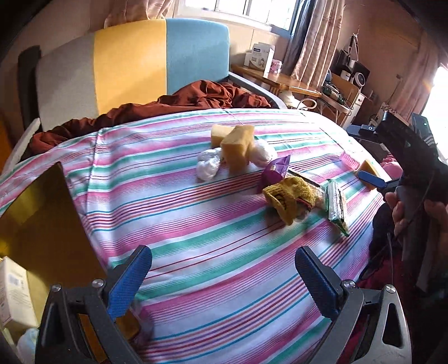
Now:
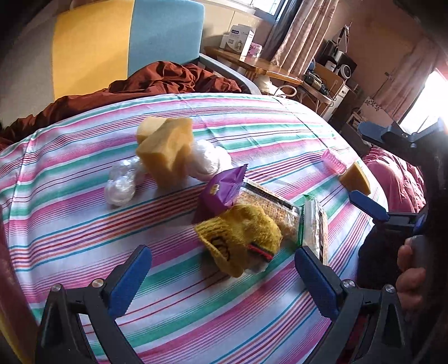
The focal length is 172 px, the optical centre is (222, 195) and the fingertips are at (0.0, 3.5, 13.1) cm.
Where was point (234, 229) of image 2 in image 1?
[287, 189]
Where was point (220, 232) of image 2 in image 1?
[280, 191]
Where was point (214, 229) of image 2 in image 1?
[276, 189]
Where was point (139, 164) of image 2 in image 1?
[220, 153]
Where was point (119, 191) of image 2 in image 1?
[212, 167]
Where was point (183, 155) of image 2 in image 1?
[249, 149]
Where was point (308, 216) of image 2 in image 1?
[331, 191]
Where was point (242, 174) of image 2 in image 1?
[288, 161]
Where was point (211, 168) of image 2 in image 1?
[268, 157]
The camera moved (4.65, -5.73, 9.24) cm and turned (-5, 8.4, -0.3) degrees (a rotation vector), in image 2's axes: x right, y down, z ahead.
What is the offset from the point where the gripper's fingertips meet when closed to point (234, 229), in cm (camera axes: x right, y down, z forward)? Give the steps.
Match in image 1: (287, 189)
Lens distortion: small
With the camera's turn undone = (287, 189) rotated by (5, -8.4, 0.3) degrees = (260, 175)
Disparity in y = 175 - 229 = -54 px
Pixels from centre = 175 - 195 = -20 px
Depth = (focal length × move down - pixels from centre × move ahead) / disparity = (172 × (-5.73) - (-20) × 9.24) / (-54) = (-985.56 - (-184.8)) / (-54) = -800.76 / (-54) = 14.8 cm
Right of the camera = (x - centre x) × depth / focal length = (234 - 222) × 14.8 / 172 = 1.0 cm
Down from the camera = (y - centre y) × depth / focal length = (229 - 195) × 14.8 / 172 = 2.9 cm
From the fingertips = (right, down, depth) - fingertips = (1.0, 2.9, 14.8) - (0.0, 3.5, 13.1) = (1.0, -0.6, 1.7) cm
Would closing now pinch that exact spot? no
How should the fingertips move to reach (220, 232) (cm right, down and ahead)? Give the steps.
Match in image 1: (280, 191)
Lens distortion: small
With the camera's turn undone = (280, 191) rotated by (5, -8.4, 0.3) degrees = (253, 177)
Disparity in y = 177 - 232 = -55 px
Pixels from centre = 177 - 195 = -18 px
Depth = (focal length × move down - pixels from centre × move ahead) / disparity = (172 × (-5.73) - (-18) × 9.24) / (-55) = (-985.56 - (-166.32)) / (-55) = -819.24 / (-55) = 14.9 cm
Right of the camera = (x - centre x) × depth / focal length = (220 - 222) × 14.9 / 172 = -0.2 cm
Down from the camera = (y - centre y) × depth / focal length = (232 - 195) × 14.9 / 172 = 3.2 cm
From the fingertips = (right, down, depth) - fingertips = (-0.2, 3.2, 14.9) - (0.0, 3.5, 13.1) = (-0.2, -0.3, 1.8) cm
Would closing now pinch that exact spot? no
